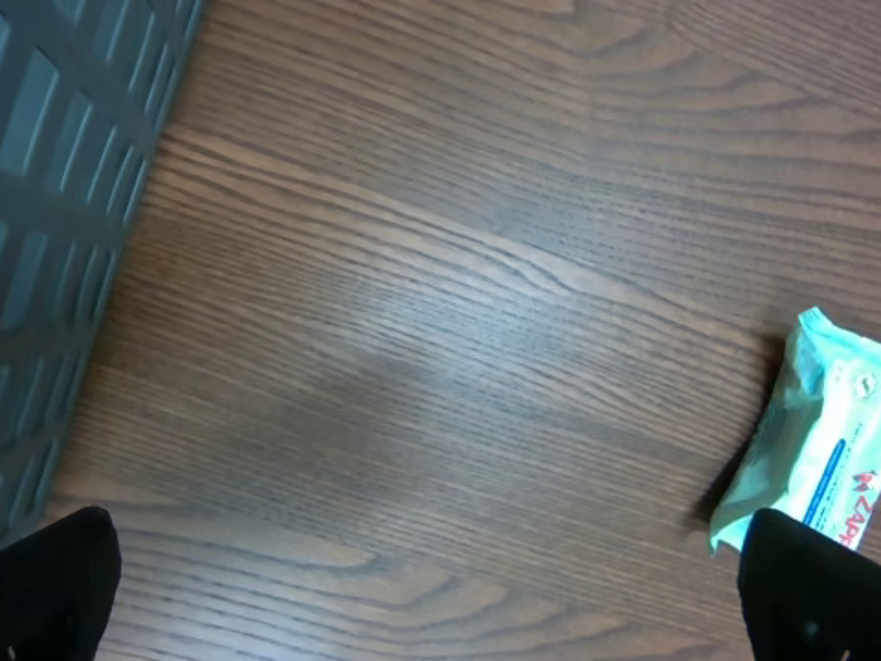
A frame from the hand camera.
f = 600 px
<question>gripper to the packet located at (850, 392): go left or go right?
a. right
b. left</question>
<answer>a.</answer>
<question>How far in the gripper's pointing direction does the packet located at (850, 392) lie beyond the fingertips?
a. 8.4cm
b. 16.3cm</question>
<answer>b.</answer>
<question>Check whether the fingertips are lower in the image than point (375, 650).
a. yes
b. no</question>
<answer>b.</answer>
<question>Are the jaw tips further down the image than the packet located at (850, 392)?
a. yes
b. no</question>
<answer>a.</answer>
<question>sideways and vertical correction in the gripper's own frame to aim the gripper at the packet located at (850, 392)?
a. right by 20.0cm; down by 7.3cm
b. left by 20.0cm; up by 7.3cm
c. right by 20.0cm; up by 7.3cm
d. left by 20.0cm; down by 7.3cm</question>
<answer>a.</answer>
